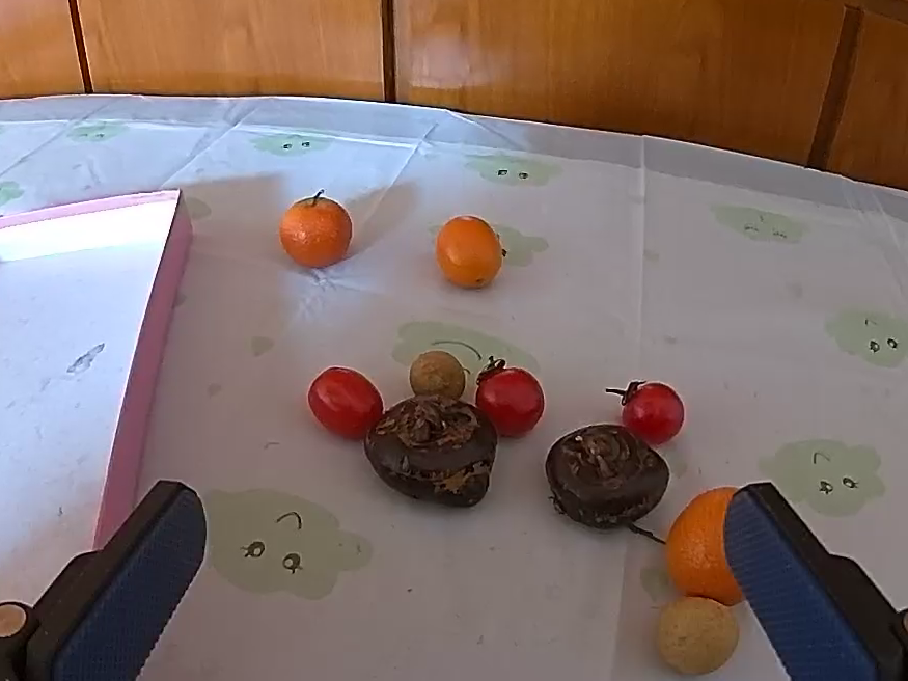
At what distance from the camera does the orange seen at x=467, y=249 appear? roughly 32.9 cm
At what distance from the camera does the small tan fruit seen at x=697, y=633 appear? roughly 17.3 cm
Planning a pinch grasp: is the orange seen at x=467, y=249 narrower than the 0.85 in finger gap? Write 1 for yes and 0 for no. 0
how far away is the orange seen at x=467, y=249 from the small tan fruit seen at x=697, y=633 roughly 21.7 cm
